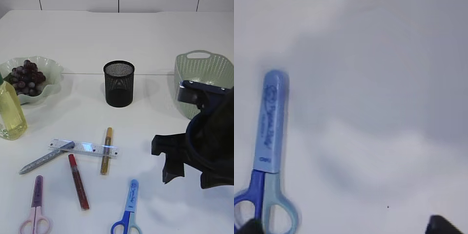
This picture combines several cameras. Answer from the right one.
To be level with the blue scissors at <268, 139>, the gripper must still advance 11.5 centimeters.
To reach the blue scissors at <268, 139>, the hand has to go left.
